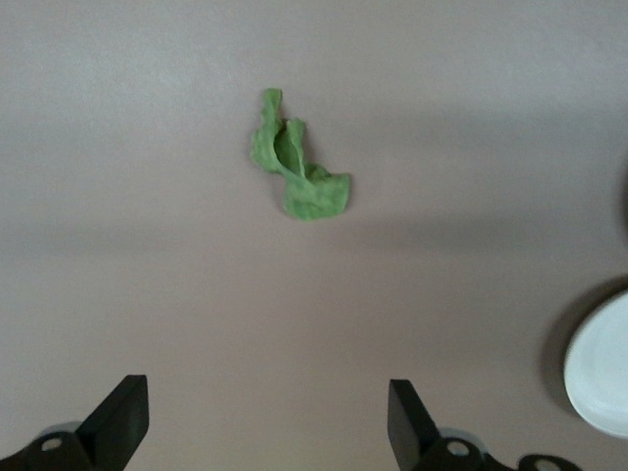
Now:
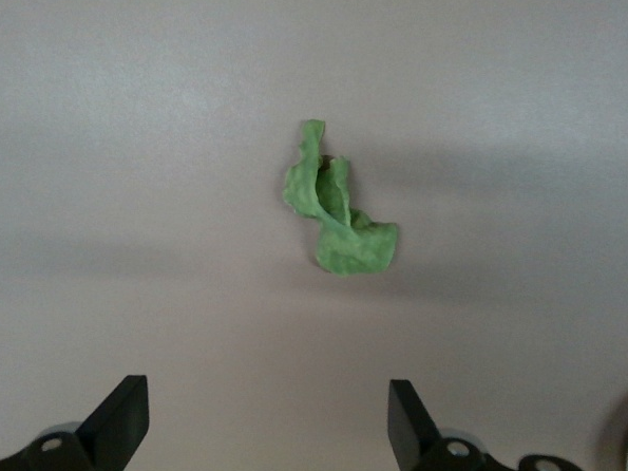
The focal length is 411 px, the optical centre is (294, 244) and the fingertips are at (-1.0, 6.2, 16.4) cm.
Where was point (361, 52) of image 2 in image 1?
[308, 26]
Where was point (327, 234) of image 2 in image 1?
[288, 185]
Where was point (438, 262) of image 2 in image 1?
[389, 205]
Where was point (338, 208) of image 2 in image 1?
[295, 163]
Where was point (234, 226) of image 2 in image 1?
[212, 186]
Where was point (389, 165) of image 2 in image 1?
[339, 123]
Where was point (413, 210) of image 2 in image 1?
[363, 161]
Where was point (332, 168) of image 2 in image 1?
[288, 129]
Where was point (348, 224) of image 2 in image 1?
[303, 175]
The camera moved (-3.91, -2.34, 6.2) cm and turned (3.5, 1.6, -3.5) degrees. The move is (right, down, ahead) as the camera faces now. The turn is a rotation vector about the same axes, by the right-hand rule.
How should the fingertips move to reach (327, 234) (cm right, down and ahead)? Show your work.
Same point in image 1: (288, 185)
Lens distortion: small
With the camera's turn undone = (288, 185) rotated by (-3.5, -1.6, 3.5) degrees = (279, 210)
Parallax in x = 279 - 327 = -48 px
Pixels from centre = 279 - 294 = -15 px
Depth = (focal length * move right - pixels from centre * move ahead) / parallax = (411 * (-3.91) - (-15) * 6.2) / (-48) = (-1607.01 - (-93)) / (-48) = -1514.01 / (-48) = 31.5 cm
Right of the camera = (x - centre x) * depth / focal length = (327 - 294) * 31.5 / 411 = 2.5 cm
Down from the camera = (y - centre y) * depth / focal length = (234 - 244) * 31.5 / 411 = -0.8 cm
From the fingertips = (right, down, depth) - fingertips = (2.5, -0.8, 31.5) - (-1.0, 6.2, 16.4) = (3.5, -7.0, 15.1) cm
Is that point where the fingertips would close? no
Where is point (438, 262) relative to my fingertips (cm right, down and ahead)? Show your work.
Same point in image 1: (389, 205)
Lens distortion: small
With the camera's turn undone = (389, 205) rotated by (-3.5, -1.6, 3.5) degrees = (378, 236)
Parallax in x = 378 - 438 = -60 px
Pixels from centre = 378 - 294 = 84 px
Depth = (focal length * move right - pixels from centre * move ahead) / parallax = (411 * (-3.91) - 84 * 6.2) / (-60) = (-1607.01 - 520.8) / (-60) = -2127.81 / (-60) = 35.5 cm
Right of the camera = (x - centre x) * depth / focal length = (438 - 294) * 35.5 / 411 = 12.4 cm
Down from the camera = (y - centre y) * depth / focal length = (262 - 244) * 35.5 / 411 = 1.6 cm
From the fingertips = (right, down, depth) - fingertips = (12.4, 1.6, 35.5) - (-1.0, 6.2, 16.4) = (13.4, -4.6, 19.1) cm
Is that point where the fingertips would close? no
